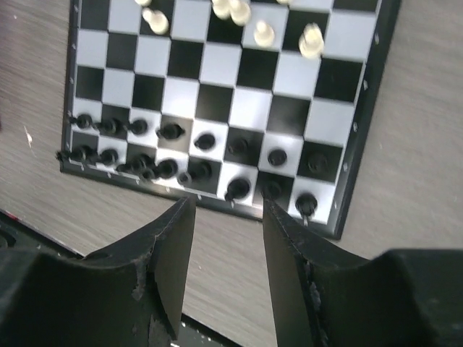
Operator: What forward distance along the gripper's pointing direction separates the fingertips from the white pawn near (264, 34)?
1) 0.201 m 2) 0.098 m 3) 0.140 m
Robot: 3
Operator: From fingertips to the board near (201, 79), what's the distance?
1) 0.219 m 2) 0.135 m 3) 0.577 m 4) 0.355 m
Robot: 2
